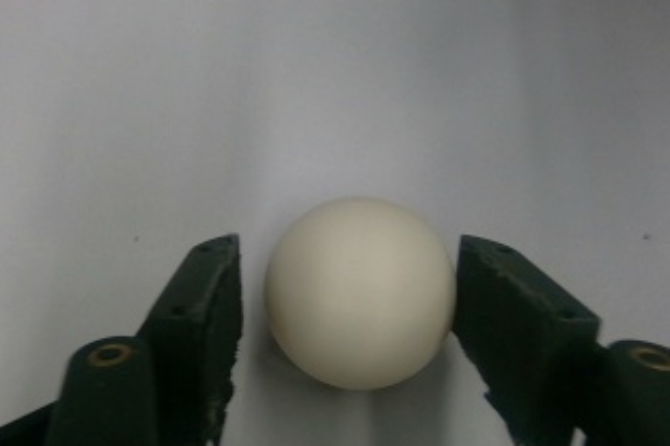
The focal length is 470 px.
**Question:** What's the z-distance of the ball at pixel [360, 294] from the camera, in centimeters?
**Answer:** 8cm

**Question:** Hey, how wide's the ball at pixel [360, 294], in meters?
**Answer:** 0.03m

